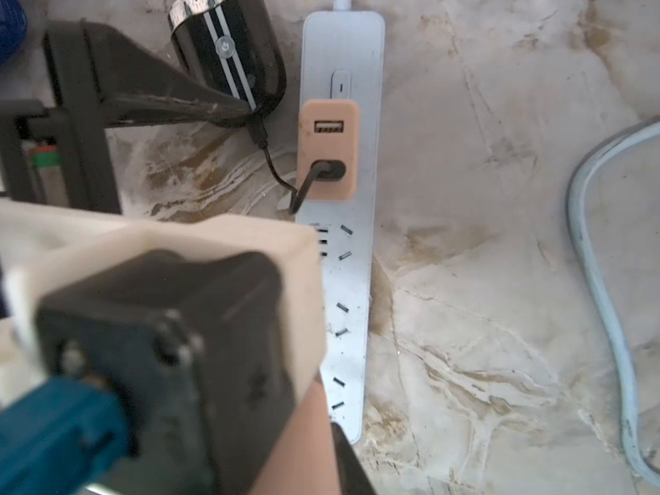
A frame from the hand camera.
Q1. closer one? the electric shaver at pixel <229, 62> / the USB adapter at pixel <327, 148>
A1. USB adapter

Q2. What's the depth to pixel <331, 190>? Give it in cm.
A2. 15.1

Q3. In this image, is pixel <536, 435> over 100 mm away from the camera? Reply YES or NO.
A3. YES

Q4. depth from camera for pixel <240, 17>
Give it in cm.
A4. 17.8

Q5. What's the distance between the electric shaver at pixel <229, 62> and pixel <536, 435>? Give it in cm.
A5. 28.8

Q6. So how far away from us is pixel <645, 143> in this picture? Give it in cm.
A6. 24.0

